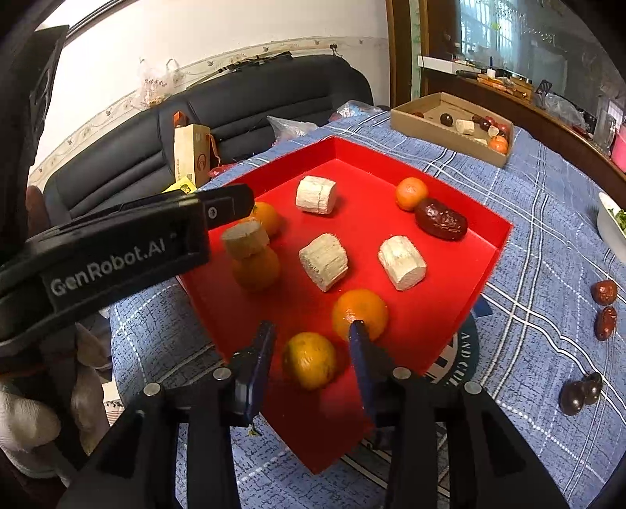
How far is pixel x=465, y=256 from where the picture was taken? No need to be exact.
From the lens, pixel x=465, y=256 is about 18 centimetres away.
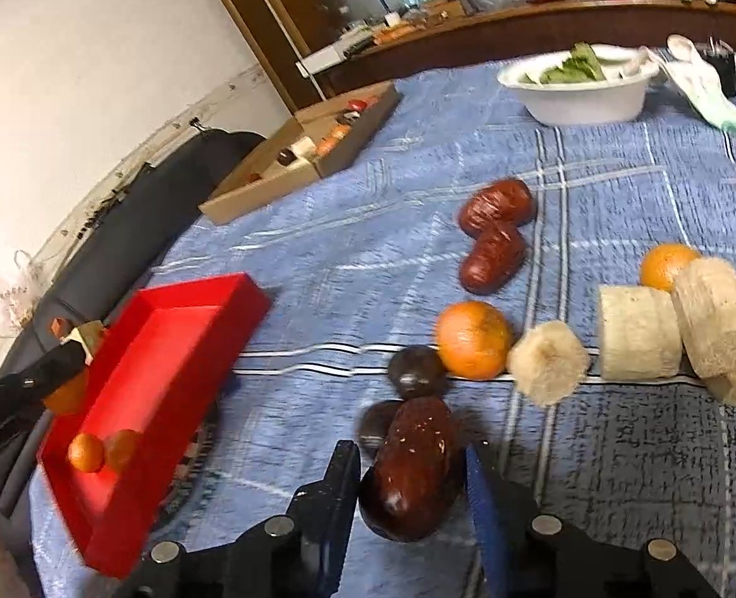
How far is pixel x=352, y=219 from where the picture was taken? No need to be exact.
From the lens, pixel x=352, y=219 is about 32 centimetres away.
